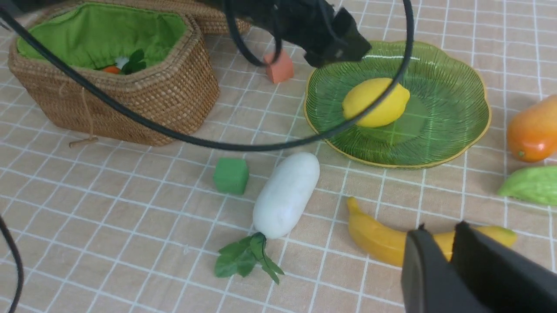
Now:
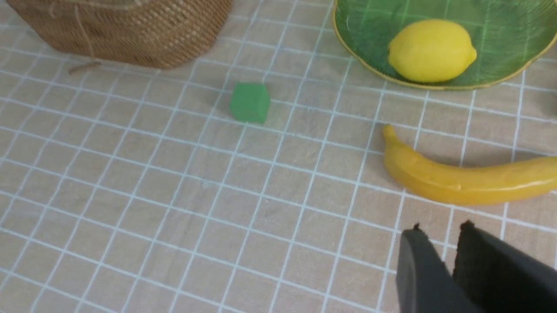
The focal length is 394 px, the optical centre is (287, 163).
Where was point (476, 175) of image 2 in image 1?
hidden
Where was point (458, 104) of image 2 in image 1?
[411, 182]
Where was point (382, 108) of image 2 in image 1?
[347, 184]
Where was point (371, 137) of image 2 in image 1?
[338, 208]
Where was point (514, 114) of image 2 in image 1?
[459, 191]
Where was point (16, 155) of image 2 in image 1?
[8, 221]
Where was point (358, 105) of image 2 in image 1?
[326, 180]
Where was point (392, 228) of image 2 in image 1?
[358, 291]
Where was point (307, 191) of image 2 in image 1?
[280, 257]
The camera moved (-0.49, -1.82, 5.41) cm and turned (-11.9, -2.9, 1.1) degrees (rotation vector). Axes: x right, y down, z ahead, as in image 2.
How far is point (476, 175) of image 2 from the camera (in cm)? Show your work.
Same point in image 1: hidden, so can't triangulate
Depth ≈ 37.3 cm
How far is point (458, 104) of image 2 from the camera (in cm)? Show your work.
Same point in image 1: (411, 182)
Lens distortion: small
With the camera's turn undone = (411, 182) rotated by (11.9, 2.9, -1.1) degrees = (435, 97)
Parallax in x = 435 - 458 = -23 px
Pixels from centre = 435 - 287 = 148 px
Depth = (focal length · move right - pixels from centre · move ahead) / parallax = (394 · (-0.49) - 148 · 5.41) / (-23) = (-193.06 - 800.68) / (-23) = -993.74 / (-23) = 43.2 cm
